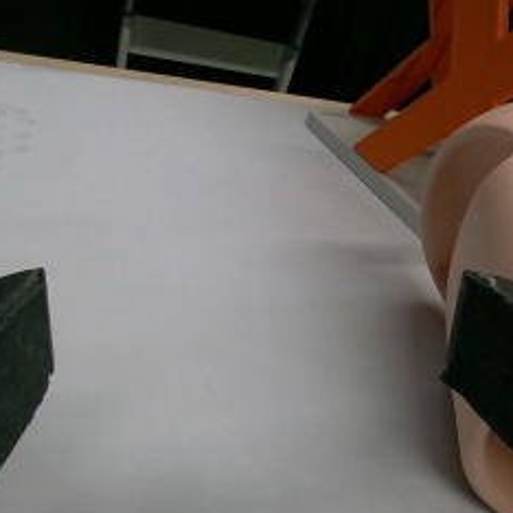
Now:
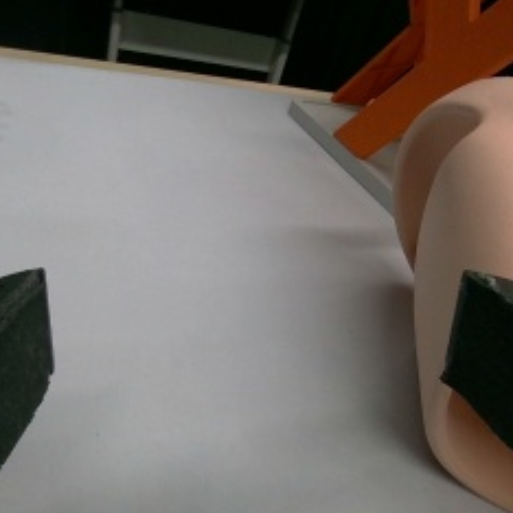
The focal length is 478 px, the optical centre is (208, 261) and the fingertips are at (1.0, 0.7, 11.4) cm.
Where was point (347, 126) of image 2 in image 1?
[367, 139]
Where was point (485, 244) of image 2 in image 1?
out of view
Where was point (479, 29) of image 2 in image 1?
[507, 48]
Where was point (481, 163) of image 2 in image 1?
out of view
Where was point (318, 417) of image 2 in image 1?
[337, 434]
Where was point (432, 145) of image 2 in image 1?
[466, 167]
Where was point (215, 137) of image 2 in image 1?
[235, 149]
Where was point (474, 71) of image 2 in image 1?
[503, 89]
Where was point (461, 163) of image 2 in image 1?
[499, 187]
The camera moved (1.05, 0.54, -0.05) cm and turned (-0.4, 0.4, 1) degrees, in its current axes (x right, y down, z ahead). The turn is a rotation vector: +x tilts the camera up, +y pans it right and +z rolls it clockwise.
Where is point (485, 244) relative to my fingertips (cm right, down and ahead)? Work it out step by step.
Match in image 1: out of view, so can't triangulate
Depth by eye ≈ 14.0 cm
Right of the camera = (x − centre x) × depth / focal length = (485 − 208) × 14.0 / 478 = 8.1 cm
Down from the camera = (y − centre y) × depth / focal length = (244 − 261) × 14.0 / 478 = -0.5 cm
From the fingertips = (right, down, depth) − fingertips = (8.1, -0.5, 14.0) − (1.0, 0.7, 11.4) = (7.1, -1.2, 2.6) cm
Would the fingertips close on that exact spot? no
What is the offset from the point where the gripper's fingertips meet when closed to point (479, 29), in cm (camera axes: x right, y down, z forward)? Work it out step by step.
Match in image 1: (507, 48)
Lens distortion: small
Without the rotation = (507, 48) rotated by (0.4, -0.4, -1) degrees = (500, 40)
Parallax in x = 500 − 479 = 21 px
Pixels from centre = 500 − 208 = 292 px
Depth = (focal length × move right − pixels from centre × move ahead) / parallax = (478 × 1.05 − 292 × (-0.05)) / 21 = (501.9 − (-14.6)) / 21 = 516.5 / 21 = 24.6 cm
Right of the camera ≈ 14.1 cm
Down from the camera ≈ -12.1 cm
From the fingertips = (right, down, depth) − fingertips = (14.1, -12.1, 24.6) − (1.0, 0.7, 11.4) = (13.1, -12.8, 13.2) cm
Would the fingertips close on that exact spot? no
